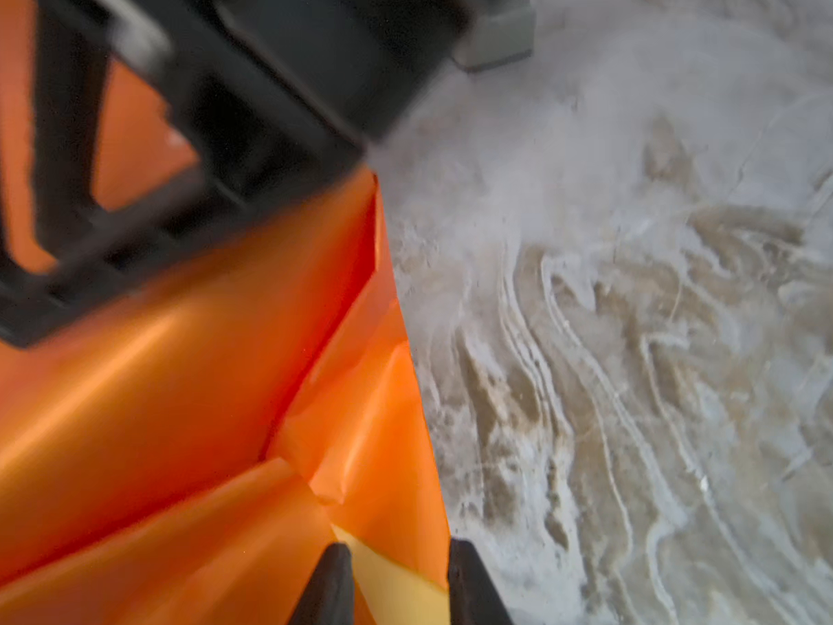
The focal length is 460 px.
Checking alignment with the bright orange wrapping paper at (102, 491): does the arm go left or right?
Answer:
It's left for the bright orange wrapping paper at (102, 491).
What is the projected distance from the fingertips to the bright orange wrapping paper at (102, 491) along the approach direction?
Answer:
About 0.8 cm, forward only.
